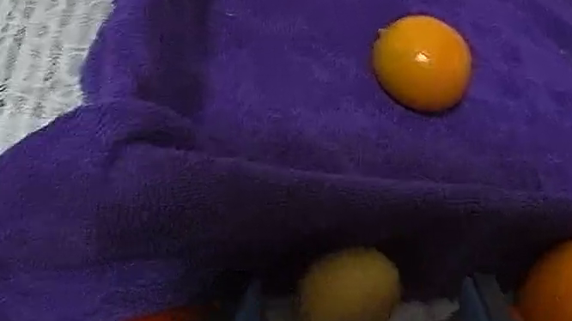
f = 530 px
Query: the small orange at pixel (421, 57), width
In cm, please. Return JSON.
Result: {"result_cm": 3.5}
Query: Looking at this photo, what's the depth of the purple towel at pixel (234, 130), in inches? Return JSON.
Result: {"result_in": 6.0}
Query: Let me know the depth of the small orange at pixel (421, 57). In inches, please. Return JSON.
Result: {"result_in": 6.7}
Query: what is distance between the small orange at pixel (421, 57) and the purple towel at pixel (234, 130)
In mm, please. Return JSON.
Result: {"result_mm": 64}
